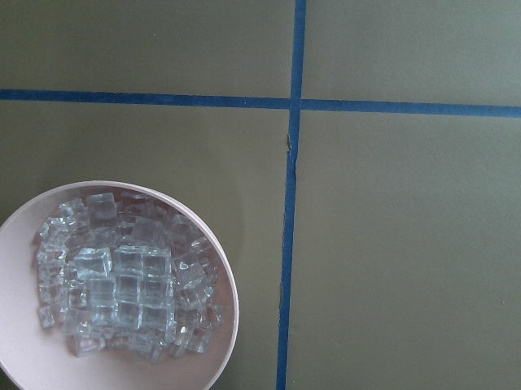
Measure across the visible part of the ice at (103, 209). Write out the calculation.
Actual span ~ 2.4 cm
Edge pixels: (88, 212), (116, 208)
Span in the image = sqrt((116 - 88)**2 + (212 - 208)**2) = 28 px
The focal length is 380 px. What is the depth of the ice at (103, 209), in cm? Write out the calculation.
Distance = focal length * actual span / span in the image = 380 * 2.4 / 28 = 32.6 cm
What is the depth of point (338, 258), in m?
0.382
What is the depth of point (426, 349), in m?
0.396
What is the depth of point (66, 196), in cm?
29.5
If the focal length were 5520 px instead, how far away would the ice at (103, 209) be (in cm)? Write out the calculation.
Distance = focal length * actual span / span in the image = 5520 * 2.4 / 28 = 473.1 cm
